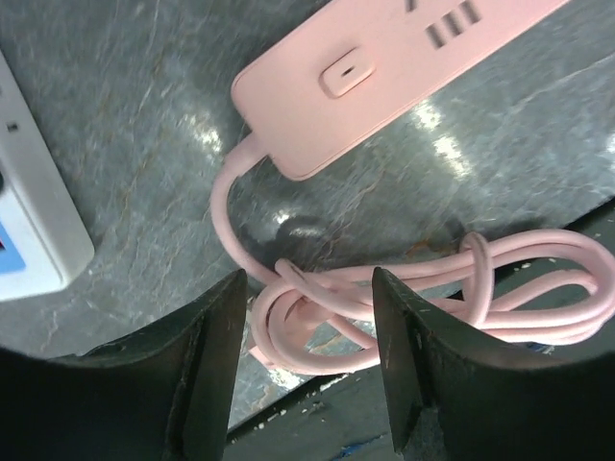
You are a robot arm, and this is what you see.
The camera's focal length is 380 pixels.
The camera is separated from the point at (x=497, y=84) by 6.4 in.
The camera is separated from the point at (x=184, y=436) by 3.0 in.
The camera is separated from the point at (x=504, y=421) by 2.1 in.
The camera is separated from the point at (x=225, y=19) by 5.6 in.
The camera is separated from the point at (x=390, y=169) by 6.9 in.
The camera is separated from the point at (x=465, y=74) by 6.3 in.
